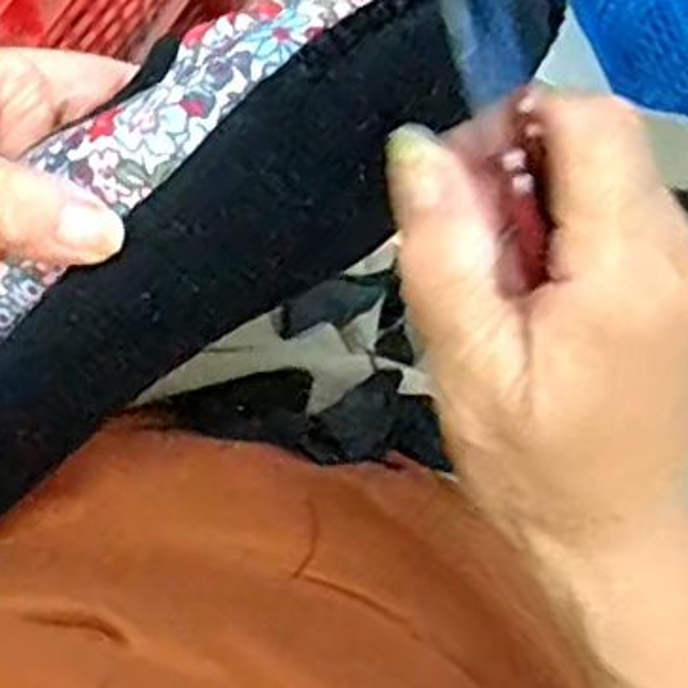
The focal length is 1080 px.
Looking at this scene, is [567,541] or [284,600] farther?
[284,600]

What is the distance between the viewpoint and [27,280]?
0.871 ft

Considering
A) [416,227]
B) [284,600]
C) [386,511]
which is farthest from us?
[386,511]

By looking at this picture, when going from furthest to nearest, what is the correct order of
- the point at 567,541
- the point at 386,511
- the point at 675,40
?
the point at 675,40 → the point at 386,511 → the point at 567,541

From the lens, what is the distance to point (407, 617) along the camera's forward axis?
34.5 cm

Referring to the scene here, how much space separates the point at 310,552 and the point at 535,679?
88mm

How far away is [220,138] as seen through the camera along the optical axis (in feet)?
0.815

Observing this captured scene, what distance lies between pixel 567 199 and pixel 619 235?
1.3 cm

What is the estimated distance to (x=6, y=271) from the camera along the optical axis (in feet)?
0.871

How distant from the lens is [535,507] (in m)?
0.257

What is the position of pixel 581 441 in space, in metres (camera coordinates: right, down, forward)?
(0.052, 0.022, 0.245)

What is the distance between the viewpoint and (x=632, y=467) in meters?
0.249

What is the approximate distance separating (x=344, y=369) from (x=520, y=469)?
0.843 feet

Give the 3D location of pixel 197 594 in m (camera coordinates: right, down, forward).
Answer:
(-0.043, 0.074, 0.316)

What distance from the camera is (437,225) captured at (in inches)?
8.95

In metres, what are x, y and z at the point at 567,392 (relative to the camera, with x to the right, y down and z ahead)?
(0.048, 0.010, 0.240)

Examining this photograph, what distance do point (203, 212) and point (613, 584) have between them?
13.4 centimetres

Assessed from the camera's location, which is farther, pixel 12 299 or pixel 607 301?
pixel 12 299

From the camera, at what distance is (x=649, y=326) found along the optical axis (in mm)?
235

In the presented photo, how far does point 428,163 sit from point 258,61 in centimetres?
4.8

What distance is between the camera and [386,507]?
0.404m

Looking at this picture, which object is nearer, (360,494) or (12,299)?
(12,299)

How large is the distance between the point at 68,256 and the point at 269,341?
243 millimetres
